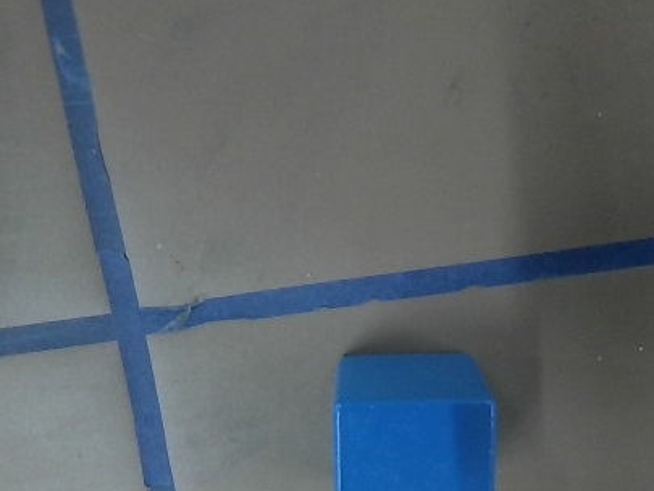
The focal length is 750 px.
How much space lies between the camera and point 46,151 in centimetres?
26.2

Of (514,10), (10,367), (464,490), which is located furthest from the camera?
(10,367)

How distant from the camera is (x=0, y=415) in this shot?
0.277 meters

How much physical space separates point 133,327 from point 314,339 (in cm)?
6.3

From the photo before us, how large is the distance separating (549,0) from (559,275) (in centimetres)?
9.2

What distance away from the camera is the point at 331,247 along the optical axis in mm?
262

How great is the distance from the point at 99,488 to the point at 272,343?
0.085 meters

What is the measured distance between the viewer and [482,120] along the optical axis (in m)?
0.253

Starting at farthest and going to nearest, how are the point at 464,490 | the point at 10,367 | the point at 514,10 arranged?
1. the point at 10,367
2. the point at 514,10
3. the point at 464,490

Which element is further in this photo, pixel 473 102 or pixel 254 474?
pixel 254 474

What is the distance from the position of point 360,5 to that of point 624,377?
0.160 meters

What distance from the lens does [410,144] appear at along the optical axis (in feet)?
0.839

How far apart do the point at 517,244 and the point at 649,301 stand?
5.3 cm

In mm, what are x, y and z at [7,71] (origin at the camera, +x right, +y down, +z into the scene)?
(-103, -56, 259)

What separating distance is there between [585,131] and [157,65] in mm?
144

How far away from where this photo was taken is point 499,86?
25.1 cm

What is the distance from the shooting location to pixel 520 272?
260 millimetres

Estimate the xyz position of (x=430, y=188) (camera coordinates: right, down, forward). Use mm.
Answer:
(35, -20, 257)

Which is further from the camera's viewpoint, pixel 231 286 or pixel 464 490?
pixel 231 286

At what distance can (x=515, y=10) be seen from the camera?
0.247m

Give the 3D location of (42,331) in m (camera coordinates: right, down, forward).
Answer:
(-0.098, 0.030, 0.272)

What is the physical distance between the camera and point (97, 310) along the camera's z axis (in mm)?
270

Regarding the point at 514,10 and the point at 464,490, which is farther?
the point at 514,10
